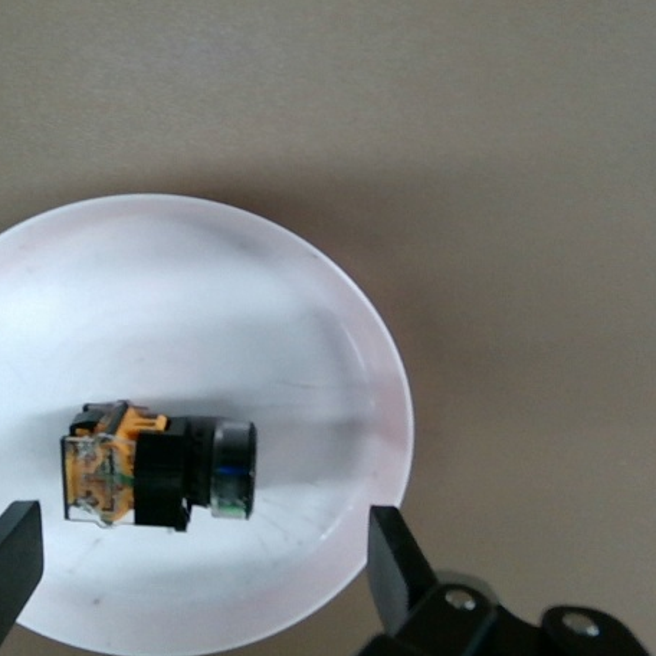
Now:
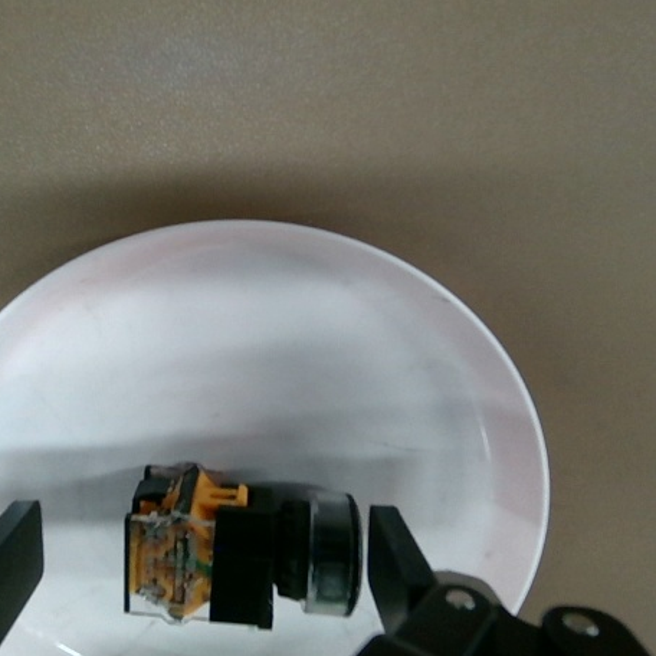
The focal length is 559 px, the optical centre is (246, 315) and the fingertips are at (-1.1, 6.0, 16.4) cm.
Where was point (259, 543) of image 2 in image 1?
[172, 459]
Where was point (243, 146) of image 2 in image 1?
[151, 134]
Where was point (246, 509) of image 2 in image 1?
[163, 432]
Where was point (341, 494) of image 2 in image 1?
[245, 422]
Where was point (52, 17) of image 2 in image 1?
out of view
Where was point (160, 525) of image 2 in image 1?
[90, 445]
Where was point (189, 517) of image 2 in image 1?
[113, 437]
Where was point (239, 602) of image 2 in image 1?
[158, 508]
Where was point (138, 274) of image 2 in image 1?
[70, 240]
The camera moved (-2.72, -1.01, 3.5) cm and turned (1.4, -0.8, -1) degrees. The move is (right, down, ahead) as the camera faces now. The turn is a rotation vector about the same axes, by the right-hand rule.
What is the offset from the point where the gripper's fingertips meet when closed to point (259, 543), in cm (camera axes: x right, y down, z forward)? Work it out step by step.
In image 1: (172, 459)
Lens distortion: small
Corrected for the turn = (172, 459) rotated by (-1.4, 0.8, 1) degrees = (177, 472)
Disparity in x = 177 - 259 = -82 px
Pixels from centre = 177 - 246 = -69 px
Depth = (focal length * move right - pixels from centre * move ahead) / disparity = (559 * (-2.72) - (-69) * 3.5) / (-82) = (-1520.48 - (-241.5)) / (-82) = -1278.98 / (-82) = 15.6 cm
Right of the camera = (x - centre x) * depth / focal length = (259 - 246) * 15.6 / 559 = 0.4 cm
Down from the camera = (y - centre y) * depth / focal length = (543 - 315) * 15.6 / 559 = 6.4 cm
Offset = (right, down, depth) - fingertips = (0.4, 6.4, 15.6) - (-1.1, 6.0, 16.4) = (1.5, 0.4, -0.8) cm
Between the fingers? yes
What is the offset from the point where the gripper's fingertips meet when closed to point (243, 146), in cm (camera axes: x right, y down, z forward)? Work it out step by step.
In image 1: (151, 134)
Lens distortion: small
Corrected for the turn = (151, 134) rotated by (-1.4, 0.8, 1) degrees = (163, 148)
Disparity in x = 163 - 243 = -80 px
Pixels from centre = 163 - 246 = -83 px
Depth = (focal length * move right - pixels from centre * move ahead) / disparity = (559 * (-2.72) - (-83) * 3.5) / (-80) = (-1520.48 - (-290.5)) / (-80) = -1229.98 / (-80) = 15.4 cm
Right of the camera = (x - centre x) * depth / focal length = (243 - 246) * 15.4 / 559 = -0.1 cm
Down from the camera = (y - centre y) * depth / focal length = (146 - 315) * 15.4 / 559 = -4.7 cm
Offset = (right, down, depth) - fingertips = (-0.1, -4.7, 15.4) - (-1.1, 6.0, 16.4) = (1.0, -10.7, -1.0) cm
Between the fingers? no
